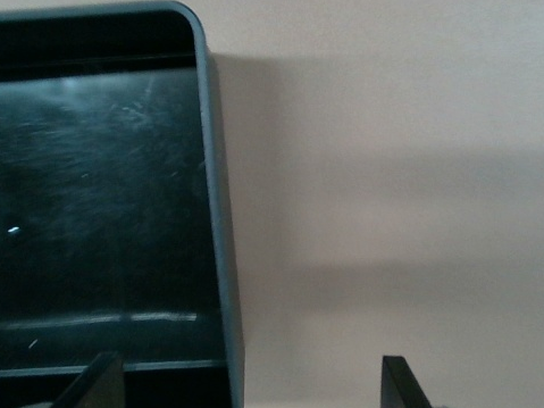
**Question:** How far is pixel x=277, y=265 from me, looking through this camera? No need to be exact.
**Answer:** Relative to the camera, pixel x=277, y=265 sits at a depth of 309 mm.

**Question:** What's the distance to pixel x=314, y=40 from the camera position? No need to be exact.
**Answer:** The estimated depth of pixel x=314, y=40 from the camera is 274 mm.

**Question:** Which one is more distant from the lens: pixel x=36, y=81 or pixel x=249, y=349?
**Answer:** Between pixel x=36, y=81 and pixel x=249, y=349, the more distant from the lens is pixel x=249, y=349.

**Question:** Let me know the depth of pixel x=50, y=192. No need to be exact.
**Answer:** The range from the camera to pixel x=50, y=192 is 298 mm.

